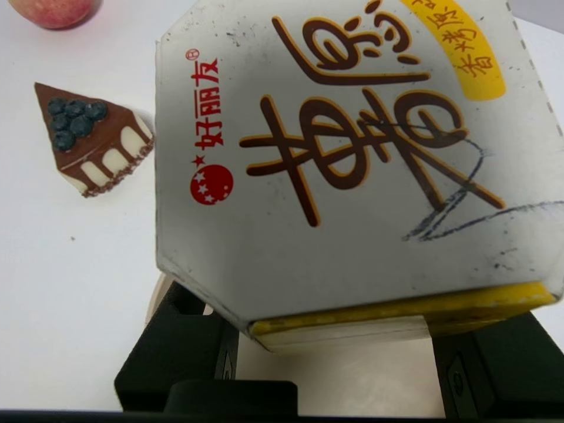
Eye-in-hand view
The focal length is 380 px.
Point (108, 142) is 4.3 cm above the table.
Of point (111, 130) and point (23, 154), point (111, 130) is higher.
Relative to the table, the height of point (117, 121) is 4.6 cm.
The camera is 29.4 cm above the table.
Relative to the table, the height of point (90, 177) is 2.5 cm.
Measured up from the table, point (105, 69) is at 0.0 cm.
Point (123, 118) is 4.5 cm above the table.
